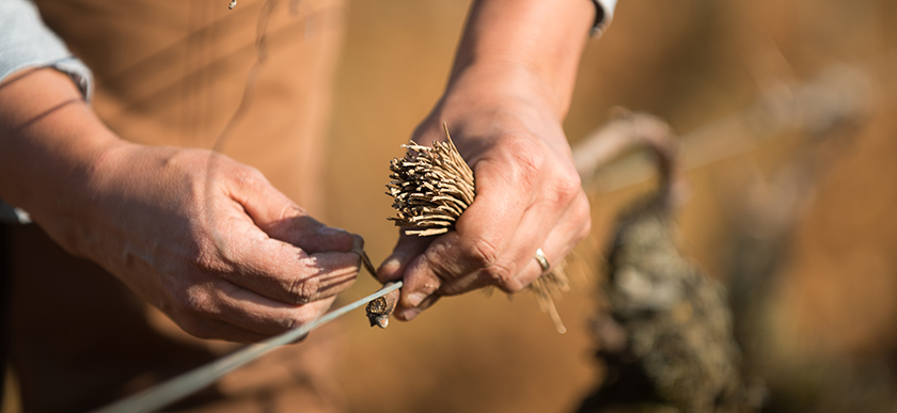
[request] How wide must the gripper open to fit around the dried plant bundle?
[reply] 3.8 cm
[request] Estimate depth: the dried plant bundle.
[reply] 31.5 cm
